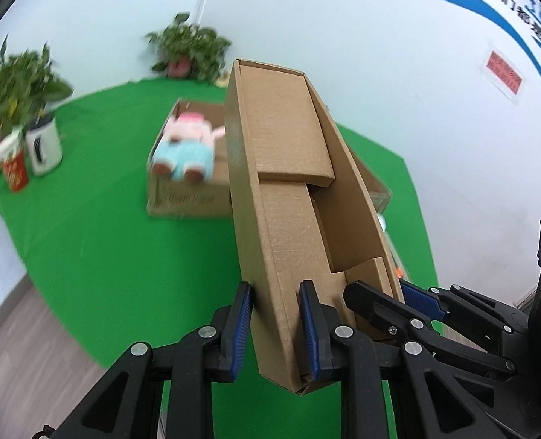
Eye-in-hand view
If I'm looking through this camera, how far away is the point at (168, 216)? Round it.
About 36 centimeters
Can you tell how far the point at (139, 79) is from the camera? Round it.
About 90 centimeters
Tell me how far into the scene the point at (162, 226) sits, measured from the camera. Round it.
About 34 centimeters
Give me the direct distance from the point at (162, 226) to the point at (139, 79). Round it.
About 106 centimeters
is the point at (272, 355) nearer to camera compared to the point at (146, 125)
Yes
